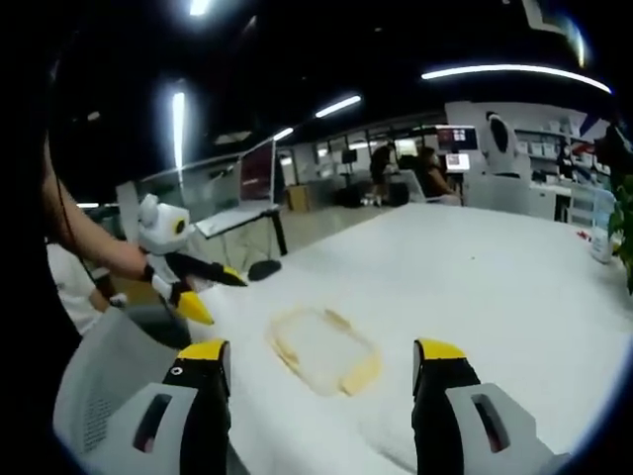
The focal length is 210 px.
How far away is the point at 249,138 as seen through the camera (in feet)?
14.919

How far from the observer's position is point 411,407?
16.3 cm

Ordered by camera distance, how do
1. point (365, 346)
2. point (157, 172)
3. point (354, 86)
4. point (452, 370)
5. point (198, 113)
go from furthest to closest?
point (157, 172)
point (354, 86)
point (198, 113)
point (365, 346)
point (452, 370)

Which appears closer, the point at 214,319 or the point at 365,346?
the point at 365,346

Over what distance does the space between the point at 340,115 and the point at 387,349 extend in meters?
5.439

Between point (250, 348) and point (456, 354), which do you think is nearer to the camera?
point (456, 354)

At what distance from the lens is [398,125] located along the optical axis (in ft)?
13.869

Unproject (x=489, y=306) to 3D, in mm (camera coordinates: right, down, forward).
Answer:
(298, 110, 269)

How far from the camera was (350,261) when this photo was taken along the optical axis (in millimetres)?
553

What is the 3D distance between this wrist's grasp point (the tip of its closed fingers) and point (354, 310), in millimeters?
243

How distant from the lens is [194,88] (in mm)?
2110

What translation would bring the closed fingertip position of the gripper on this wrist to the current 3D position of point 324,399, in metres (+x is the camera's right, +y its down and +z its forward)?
(-0.006, 0.129, 0.071)

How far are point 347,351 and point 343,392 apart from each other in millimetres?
69

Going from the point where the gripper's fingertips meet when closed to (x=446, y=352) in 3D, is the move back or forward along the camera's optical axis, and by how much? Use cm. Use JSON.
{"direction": "back", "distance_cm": 5.2}

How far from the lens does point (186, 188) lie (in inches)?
169.36

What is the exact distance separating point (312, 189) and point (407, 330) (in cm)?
505.6

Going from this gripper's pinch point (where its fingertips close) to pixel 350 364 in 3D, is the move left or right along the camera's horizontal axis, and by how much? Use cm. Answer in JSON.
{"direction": "right", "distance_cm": 2.9}

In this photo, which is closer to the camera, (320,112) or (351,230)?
(351,230)

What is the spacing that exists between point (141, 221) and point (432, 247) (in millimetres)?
654

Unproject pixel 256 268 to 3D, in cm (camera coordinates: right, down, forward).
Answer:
(-16.9, 6.5, 54.0)

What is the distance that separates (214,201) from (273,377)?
5248 millimetres

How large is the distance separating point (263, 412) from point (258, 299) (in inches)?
10.84

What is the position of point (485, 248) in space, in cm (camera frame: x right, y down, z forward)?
(46.7, 1.3, 45.8)

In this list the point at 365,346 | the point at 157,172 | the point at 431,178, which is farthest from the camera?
the point at 157,172

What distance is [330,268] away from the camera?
53.1 centimetres

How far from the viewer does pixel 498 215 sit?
2.307ft

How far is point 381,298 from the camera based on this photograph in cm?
37.4
